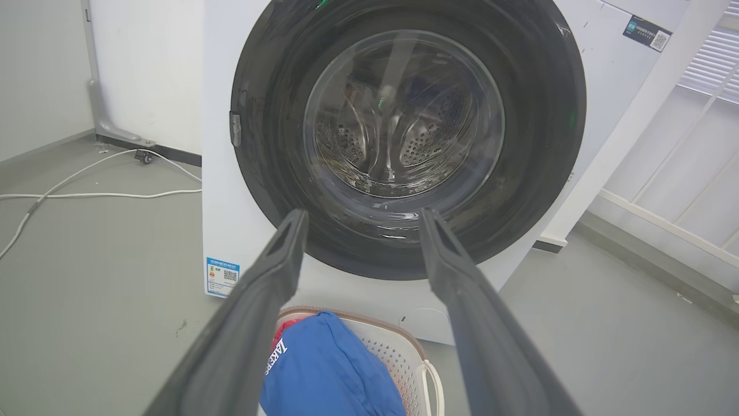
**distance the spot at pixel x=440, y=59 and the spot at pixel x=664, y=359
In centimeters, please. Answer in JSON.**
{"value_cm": 123.2}

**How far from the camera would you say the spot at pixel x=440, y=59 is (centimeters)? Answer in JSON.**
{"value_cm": 39.1}

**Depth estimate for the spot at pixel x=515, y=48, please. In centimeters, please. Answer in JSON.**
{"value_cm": 34.0}

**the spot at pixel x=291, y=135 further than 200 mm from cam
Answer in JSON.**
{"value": true}

